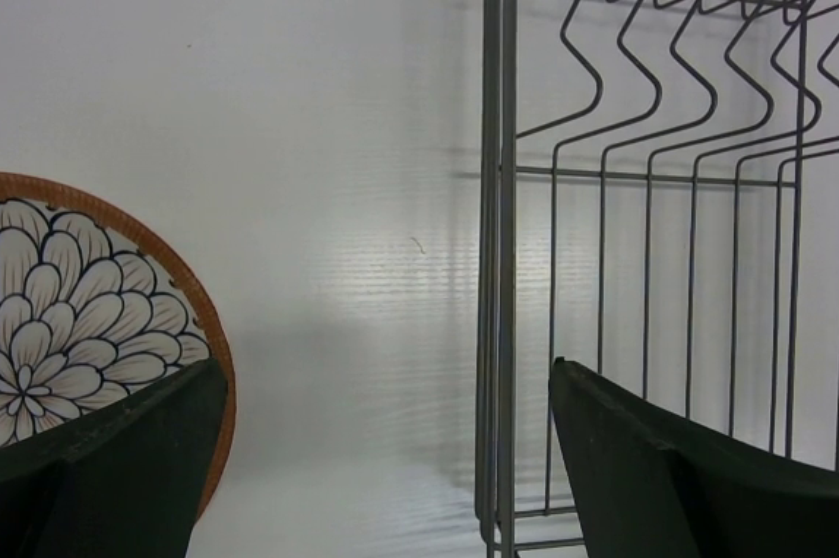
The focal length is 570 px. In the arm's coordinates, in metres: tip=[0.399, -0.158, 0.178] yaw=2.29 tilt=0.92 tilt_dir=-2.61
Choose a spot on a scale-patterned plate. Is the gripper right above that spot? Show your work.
Scale-patterned plate: at (69, 307)
Where the gripper would land: (323, 343)
Gap right in the picture ≈ -0.122 m
Gap up in the picture ≈ 0.020 m
Picture right, in the arm's axes = (cos(yaw), sin(yaw)) = (cos(2.29), sin(2.29)) = (-0.659, 0.752)
Picture up, in the arm's axes = (-sin(yaw), cos(yaw)) = (-0.752, -0.659)
Move = gap right × picture right + gap up × picture up = -0.122 × (-0.659, 0.752) + 0.020 × (-0.752, -0.659) = (0.065, -0.105) m
New position = tip + move = (0.399, -0.158) + (0.065, -0.105) = (0.464, -0.263) m
Length of the move = √(0.065² + (-0.105)²) = 0.123 m
Lined up (within 0.02 m)? 0.123 ≥ 0.02, so no
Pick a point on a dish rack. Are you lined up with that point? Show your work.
Dish rack: at (676, 197)
Where the gripper would land: (323, 343)
Gap right in the picture ≈ 0.217 m
Gap up in the picture ≈ 0.085 m
Picture right, in the arm's axes = (cos(yaw), sin(yaw)) = (cos(2.29), sin(2.29)) = (-0.659, 0.752)
Picture up, in the arm's axes = (-sin(yaw), cos(yaw)) = (-0.752, -0.659)
Move = gap right × picture right + gap up × picture up = 0.217 × (-0.659, 0.752) + 0.085 × (-0.752, -0.659) = (-0.207, 0.107) m
New position = tip + move = (0.399, -0.158) + (-0.207, 0.107) = (0.192, -0.051) m
Length of the move = √((-0.207)² + 0.107²) = 0.233 m
Lined up (within 0.02 m)? 0.233 ≥ 0.02, so no
